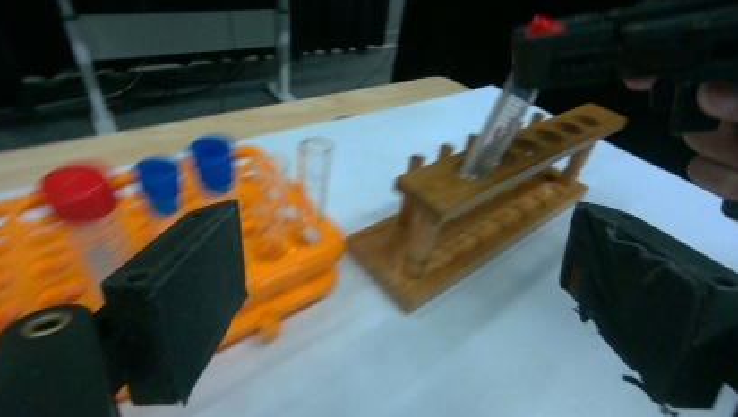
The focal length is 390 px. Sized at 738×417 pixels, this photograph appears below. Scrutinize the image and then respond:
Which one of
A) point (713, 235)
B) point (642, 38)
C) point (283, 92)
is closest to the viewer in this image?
point (642, 38)

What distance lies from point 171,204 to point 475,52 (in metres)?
1.307

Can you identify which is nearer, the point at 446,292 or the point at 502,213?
the point at 446,292

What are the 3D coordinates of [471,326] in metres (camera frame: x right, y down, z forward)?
(0.065, 0.075, 0.246)

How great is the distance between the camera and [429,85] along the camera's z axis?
61.3 cm

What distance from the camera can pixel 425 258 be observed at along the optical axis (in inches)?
9.43

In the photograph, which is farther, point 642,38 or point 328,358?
point 328,358

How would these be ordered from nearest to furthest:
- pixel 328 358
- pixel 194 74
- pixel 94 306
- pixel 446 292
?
pixel 94 306
pixel 328 358
pixel 446 292
pixel 194 74

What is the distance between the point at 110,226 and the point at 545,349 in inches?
9.43

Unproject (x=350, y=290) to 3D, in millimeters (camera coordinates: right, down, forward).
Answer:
(-12, 54, 255)

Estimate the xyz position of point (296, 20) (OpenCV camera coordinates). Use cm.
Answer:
(-40.2, -104.4, 214.8)

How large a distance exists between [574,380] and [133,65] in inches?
86.15

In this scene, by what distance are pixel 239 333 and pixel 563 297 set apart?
0.713 feet

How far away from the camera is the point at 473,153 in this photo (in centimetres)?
21.9

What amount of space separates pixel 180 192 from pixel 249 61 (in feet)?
7.362

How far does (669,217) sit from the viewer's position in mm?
374

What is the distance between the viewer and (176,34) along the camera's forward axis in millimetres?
1476

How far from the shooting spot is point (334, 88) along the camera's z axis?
2.049 meters

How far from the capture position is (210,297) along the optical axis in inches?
3.09

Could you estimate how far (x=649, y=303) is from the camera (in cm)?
6.8

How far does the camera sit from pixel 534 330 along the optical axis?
250 mm

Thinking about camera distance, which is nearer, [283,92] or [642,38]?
[642,38]

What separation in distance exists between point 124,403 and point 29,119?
1797 mm
